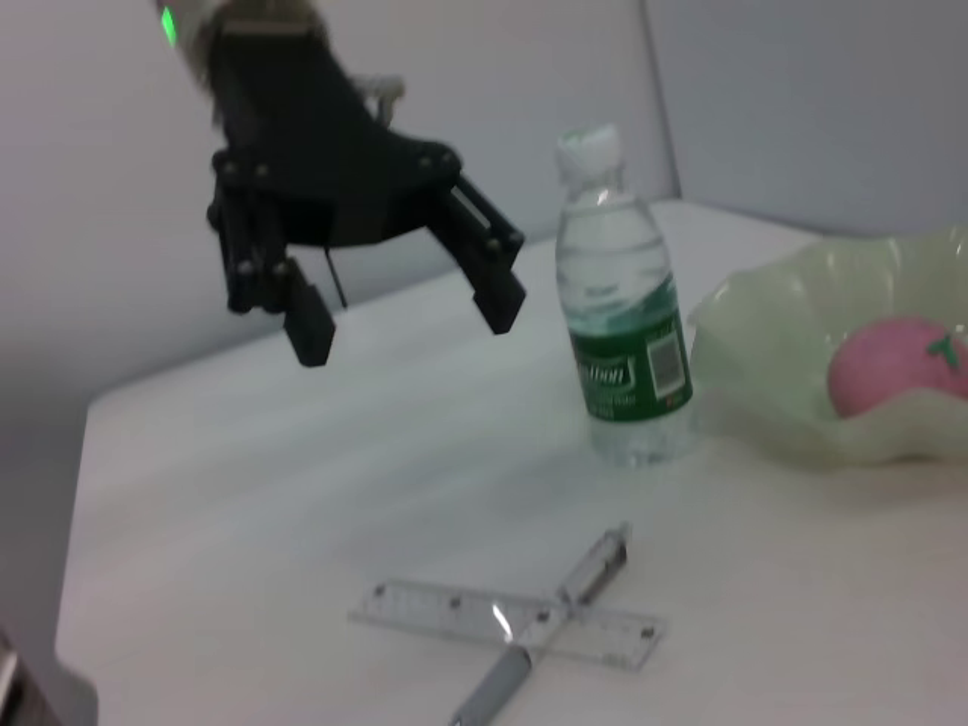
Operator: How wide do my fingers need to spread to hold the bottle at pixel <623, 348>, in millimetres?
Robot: 58 millimetres
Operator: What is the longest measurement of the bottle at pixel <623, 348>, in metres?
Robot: 0.175 metres
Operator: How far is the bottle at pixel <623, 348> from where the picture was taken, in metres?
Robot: 0.459 metres
